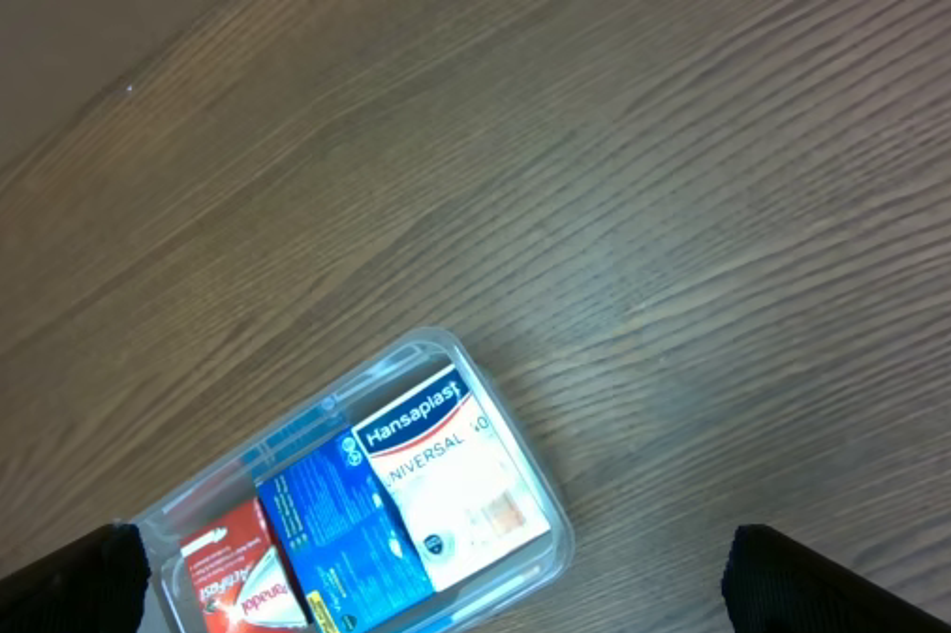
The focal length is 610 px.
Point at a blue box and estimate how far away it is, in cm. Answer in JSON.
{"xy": [329, 508], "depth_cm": 37.5}
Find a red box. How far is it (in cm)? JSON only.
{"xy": [250, 609], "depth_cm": 38.8}
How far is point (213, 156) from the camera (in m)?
0.479
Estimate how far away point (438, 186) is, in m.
0.412
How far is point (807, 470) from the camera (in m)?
0.326
